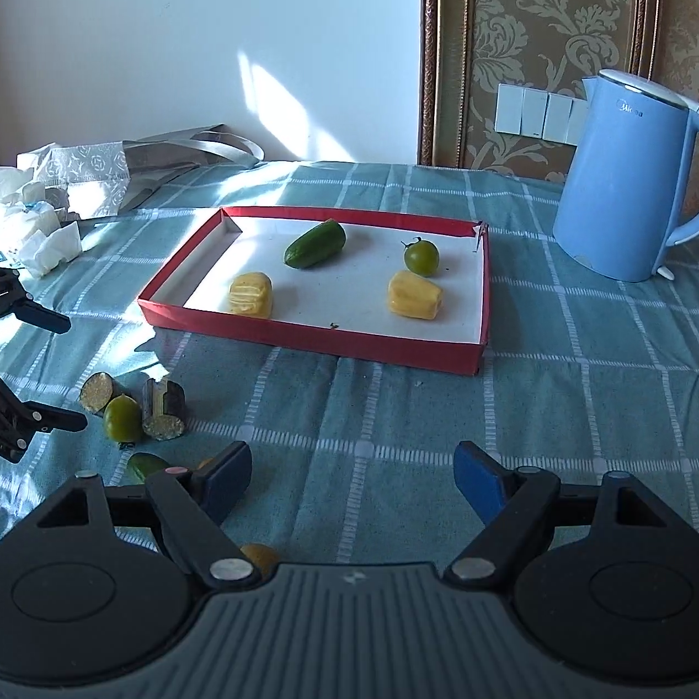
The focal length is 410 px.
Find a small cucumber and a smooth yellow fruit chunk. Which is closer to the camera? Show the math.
Small cucumber: pixel (324, 239), depth ≈ 41.2 cm
Smooth yellow fruit chunk: pixel (413, 297), depth ≈ 35.2 cm
Depths: 35.2 < 41.2
Closer to the camera: smooth yellow fruit chunk
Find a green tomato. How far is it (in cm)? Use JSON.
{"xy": [422, 256], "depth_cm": 38.9}
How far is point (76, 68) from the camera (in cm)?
64.9
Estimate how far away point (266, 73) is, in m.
0.670
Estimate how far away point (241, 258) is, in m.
0.441
